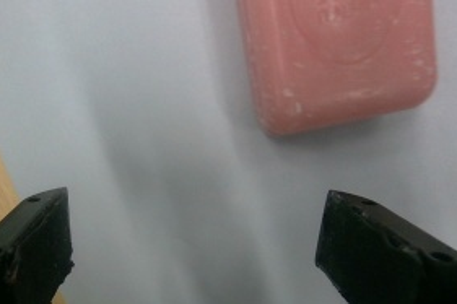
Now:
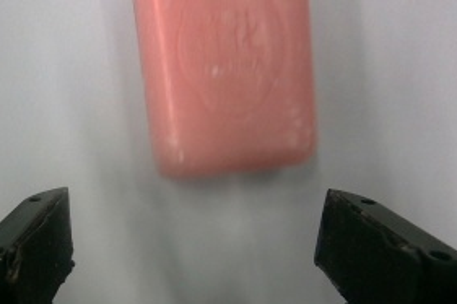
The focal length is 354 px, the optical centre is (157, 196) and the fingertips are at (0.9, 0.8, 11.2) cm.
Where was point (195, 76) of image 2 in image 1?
[311, 24]
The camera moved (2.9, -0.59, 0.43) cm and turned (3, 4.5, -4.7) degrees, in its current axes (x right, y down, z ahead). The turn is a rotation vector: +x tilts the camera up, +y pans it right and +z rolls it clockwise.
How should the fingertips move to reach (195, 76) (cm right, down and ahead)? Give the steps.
In image 1: (311, 24)
Lens distortion: small
With the camera's turn undone = (311, 24) rotated by (-3, -4.5, 4.7) degrees = (288, 63)
Disparity in x = 288 − 195 = 93 px
Pixels from centre = 288 − 157 = 131 px
Depth = (focal length × move right − pixels from centre × move ahead) / disparity = (354 × 2.9 − 131 × 0.43) / 93 = (1026.6 − 56.33) / 93 = 970.27 / 93 = 10.4 cm
Right of the camera = (x − centre x) × depth / focal length = (195 − 157) × 10.4 / 354 = 1.1 cm
Down from the camera = (y − centre y) × depth / focal length = (76 − 196) × 10.4 / 354 = -3.5 cm
From the fingertips = (right, down, depth) − fingertips = (1.1, -3.5, 10.4) − (0.9, 0.8, 11.2) = (0.2, -4.3, -0.8) cm
Between the fingers? no
